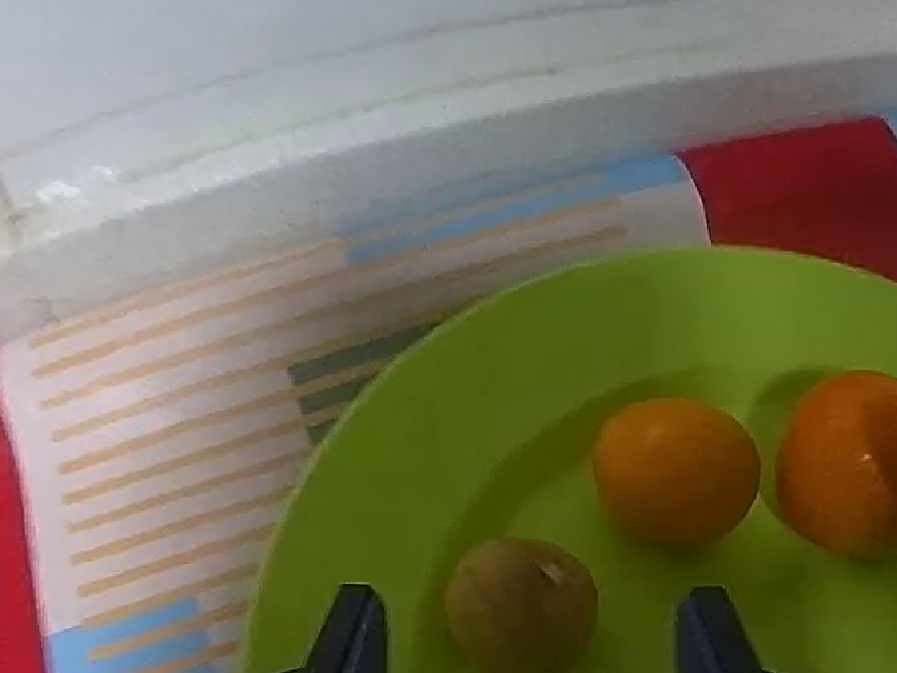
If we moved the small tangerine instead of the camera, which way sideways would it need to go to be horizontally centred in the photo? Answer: left
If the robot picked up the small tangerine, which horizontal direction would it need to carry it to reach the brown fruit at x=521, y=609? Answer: left
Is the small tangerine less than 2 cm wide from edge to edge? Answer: no
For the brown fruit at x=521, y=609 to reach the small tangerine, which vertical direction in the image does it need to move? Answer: up
